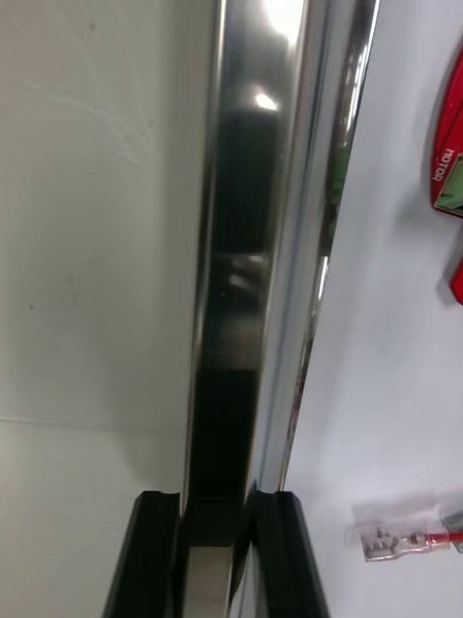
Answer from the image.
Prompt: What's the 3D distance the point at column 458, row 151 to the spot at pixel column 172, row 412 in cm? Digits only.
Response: 8.3

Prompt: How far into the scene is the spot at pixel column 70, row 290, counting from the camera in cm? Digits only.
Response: 9.1

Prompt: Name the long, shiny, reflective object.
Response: A polished metal bar or strip

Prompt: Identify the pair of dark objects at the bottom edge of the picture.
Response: They are the black fingers of the gripper.

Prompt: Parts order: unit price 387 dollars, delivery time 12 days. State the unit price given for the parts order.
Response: 387 dollars

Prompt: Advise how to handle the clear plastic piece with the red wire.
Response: Grip it gently by the clear plastic housing and avoid pulling on the wire.

